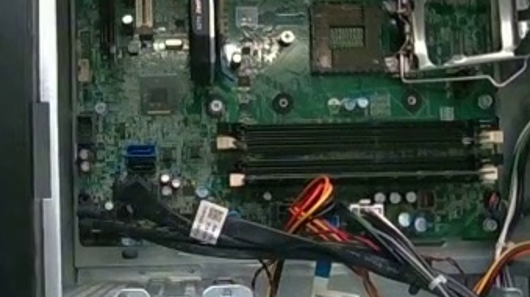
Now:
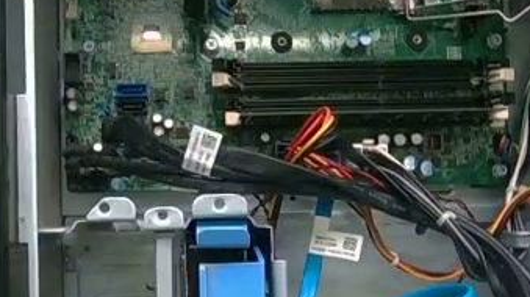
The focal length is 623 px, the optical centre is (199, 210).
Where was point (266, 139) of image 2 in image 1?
[268, 198]
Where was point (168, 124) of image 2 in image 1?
[175, 183]
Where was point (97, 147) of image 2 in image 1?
[109, 206]
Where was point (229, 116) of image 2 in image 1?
[233, 178]
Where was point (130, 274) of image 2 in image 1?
out of view
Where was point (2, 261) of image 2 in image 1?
out of view
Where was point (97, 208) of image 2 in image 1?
out of view
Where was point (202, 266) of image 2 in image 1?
out of view
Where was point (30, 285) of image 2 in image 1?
out of view
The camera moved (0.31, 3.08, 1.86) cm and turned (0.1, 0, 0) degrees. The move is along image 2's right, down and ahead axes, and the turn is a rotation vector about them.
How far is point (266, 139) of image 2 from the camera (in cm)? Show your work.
In image 1: (268, 198)
Lens distortion: small
Without the rotation = (268, 198) rotated by (-0.1, 0, 0) degrees = (268, 199)
Shift in y = 199 - 139 = 60 px
Pixels from centre = 199 - 210 = -11 px
Depth = (focal length * move down - pixels from centre * move ahead) / shift = (623 * 3.08 - (-11) * 1.86) / 60 = (1918.84 - (-20.46)) / 60 = 1939.3 / 60 = 32.3 cm
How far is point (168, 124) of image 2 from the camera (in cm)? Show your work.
In image 1: (175, 183)
Lens distortion: small
Without the rotation = (175, 183) rotated by (-0.1, 0, 0) degrees = (175, 184)
Shift in y = 184 - 124 = 60 px
Pixels from centre = 184 - 210 = -26 px
Depth = (focal length * move down - pixels from centre * move ahead) / shift = (623 * 3.08 - (-26) * 1.86) / 60 = (1918.84 - (-48.36)) / 60 = 1967.2 / 60 = 32.8 cm
